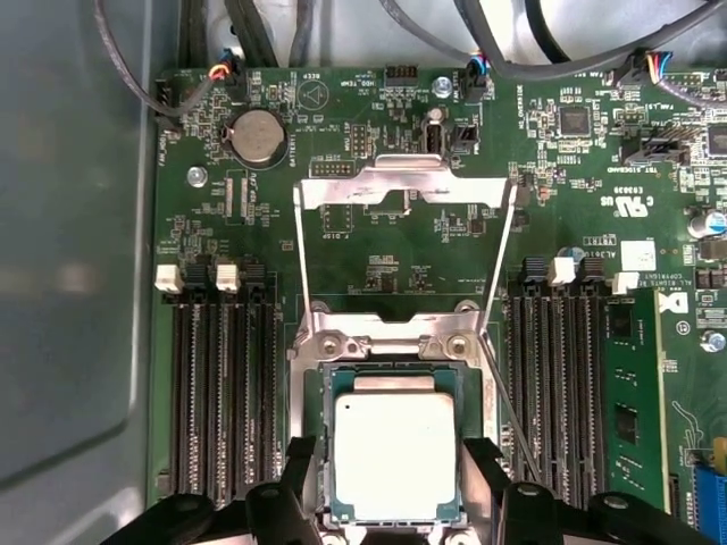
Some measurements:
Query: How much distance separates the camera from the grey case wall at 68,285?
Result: Roughly 125 millimetres from the viewpoint.
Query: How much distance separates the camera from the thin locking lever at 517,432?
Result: Roughly 164 millimetres from the viewpoint.
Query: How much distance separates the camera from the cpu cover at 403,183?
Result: Roughly 120 millimetres from the viewpoint.
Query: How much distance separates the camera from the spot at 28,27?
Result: Roughly 111 millimetres from the viewpoint.
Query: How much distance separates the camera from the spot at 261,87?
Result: Roughly 175 millimetres from the viewpoint.
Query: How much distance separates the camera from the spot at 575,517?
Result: Roughly 101 millimetres from the viewpoint.
